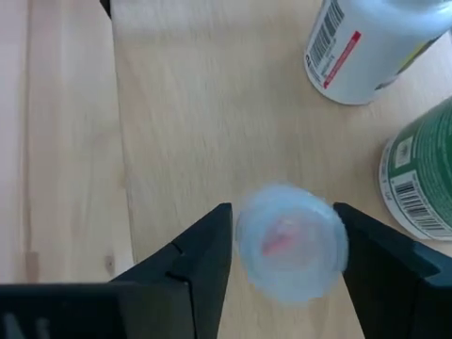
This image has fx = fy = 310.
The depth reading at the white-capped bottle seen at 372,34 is 113 mm.
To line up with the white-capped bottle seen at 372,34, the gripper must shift right.
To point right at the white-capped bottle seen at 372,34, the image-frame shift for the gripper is up.
